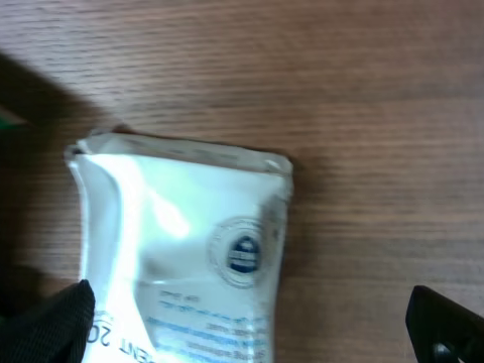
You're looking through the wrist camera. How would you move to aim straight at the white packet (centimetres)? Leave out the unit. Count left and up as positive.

2.0, 2.3

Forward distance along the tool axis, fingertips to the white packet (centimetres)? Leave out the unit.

1.9

